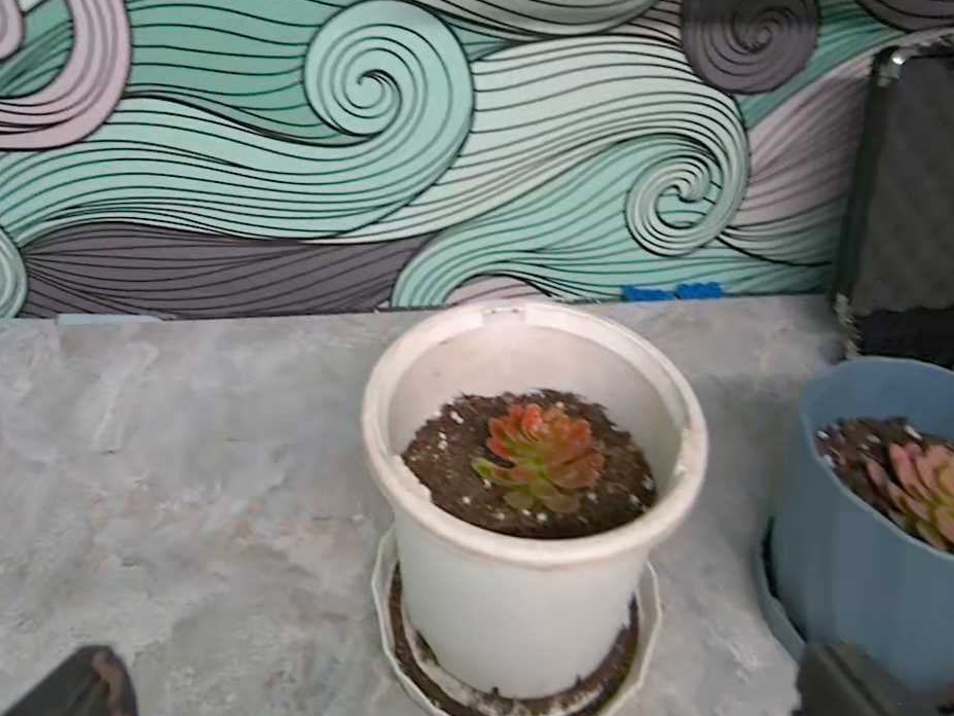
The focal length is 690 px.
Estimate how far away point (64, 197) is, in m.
0.580
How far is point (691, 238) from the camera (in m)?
0.680
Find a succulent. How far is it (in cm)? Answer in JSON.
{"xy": [543, 442], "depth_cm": 35.5}
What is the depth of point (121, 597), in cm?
40.7
